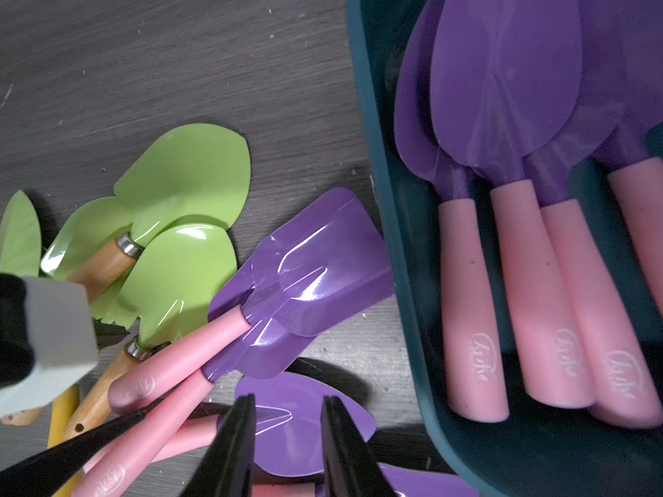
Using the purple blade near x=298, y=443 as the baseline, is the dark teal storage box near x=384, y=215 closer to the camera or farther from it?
closer
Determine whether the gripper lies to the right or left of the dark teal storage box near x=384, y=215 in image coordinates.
left
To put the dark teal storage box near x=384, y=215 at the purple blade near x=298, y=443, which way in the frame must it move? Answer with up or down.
down
